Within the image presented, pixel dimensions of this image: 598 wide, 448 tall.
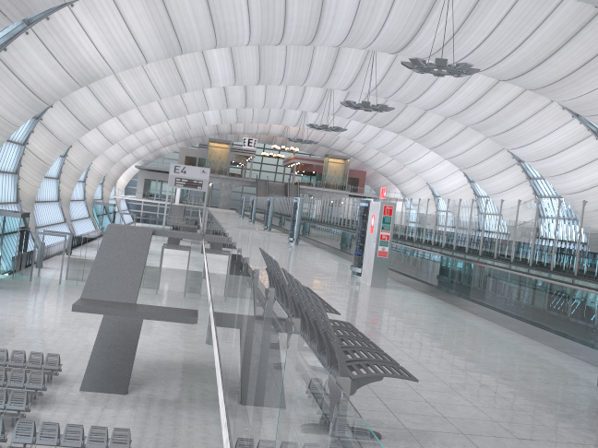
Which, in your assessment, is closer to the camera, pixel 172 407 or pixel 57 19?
pixel 172 407

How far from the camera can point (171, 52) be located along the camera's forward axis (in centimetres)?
4764

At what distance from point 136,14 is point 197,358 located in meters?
19.5

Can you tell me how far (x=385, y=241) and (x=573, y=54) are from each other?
110 ft

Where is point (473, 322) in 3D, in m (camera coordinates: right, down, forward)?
(2.79, 1.57, 13.05)

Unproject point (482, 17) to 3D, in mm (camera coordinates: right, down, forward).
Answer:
(10065, -11379, 44444)

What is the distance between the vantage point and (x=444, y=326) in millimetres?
11978

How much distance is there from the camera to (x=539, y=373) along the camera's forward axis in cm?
886

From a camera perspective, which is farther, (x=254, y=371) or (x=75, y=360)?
(x=75, y=360)

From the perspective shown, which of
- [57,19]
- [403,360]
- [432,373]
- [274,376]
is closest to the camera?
[274,376]

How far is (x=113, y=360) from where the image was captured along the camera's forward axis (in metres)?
27.5

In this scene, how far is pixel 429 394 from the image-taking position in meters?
7.12

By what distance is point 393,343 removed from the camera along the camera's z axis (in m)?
9.78

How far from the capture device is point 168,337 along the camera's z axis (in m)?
36.7

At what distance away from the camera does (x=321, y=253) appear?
28.8m

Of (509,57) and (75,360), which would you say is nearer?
(75,360)

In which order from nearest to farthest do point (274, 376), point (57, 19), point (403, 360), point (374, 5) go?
1. point (274, 376)
2. point (403, 360)
3. point (57, 19)
4. point (374, 5)

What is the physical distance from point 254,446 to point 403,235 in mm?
22735

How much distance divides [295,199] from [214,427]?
1170 cm

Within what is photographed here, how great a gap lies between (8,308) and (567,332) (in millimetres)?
33599

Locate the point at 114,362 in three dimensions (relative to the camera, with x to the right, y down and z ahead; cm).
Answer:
(-609, 460, 2741)

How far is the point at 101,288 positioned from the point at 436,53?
99.5ft

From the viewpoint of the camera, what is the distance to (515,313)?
12743 mm
